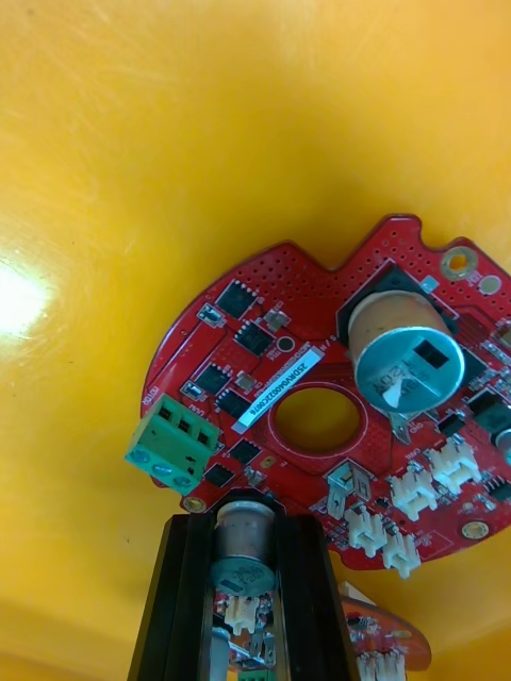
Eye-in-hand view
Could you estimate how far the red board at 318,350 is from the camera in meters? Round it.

From the look of it, the red board at 318,350 is 0.08 m from the camera.

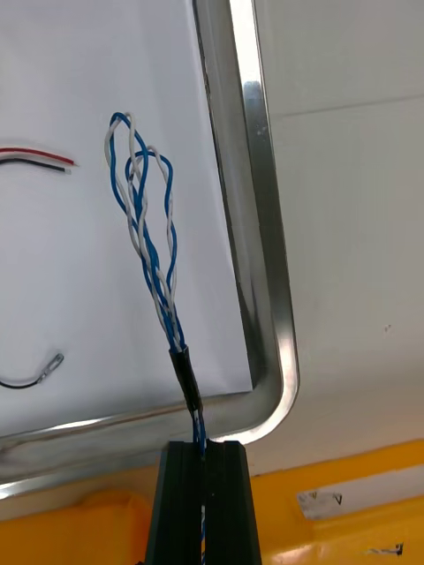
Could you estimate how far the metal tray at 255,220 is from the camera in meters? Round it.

From the look of it, the metal tray at 255,220 is 0.17 m from the camera.

